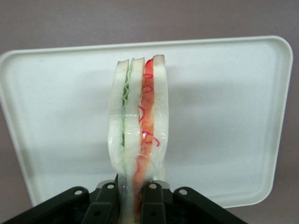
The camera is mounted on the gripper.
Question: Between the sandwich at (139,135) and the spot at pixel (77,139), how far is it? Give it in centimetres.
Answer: I get 15.4 cm.

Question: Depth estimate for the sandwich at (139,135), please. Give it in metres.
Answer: 0.138 m.

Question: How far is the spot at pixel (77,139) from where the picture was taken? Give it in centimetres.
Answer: It's about 25.7 cm away.

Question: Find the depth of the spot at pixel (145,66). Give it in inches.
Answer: I'd say 6.8 in.

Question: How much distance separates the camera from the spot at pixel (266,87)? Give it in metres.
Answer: Estimated at 0.258 m.

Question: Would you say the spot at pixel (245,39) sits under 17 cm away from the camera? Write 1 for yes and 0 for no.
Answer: 0

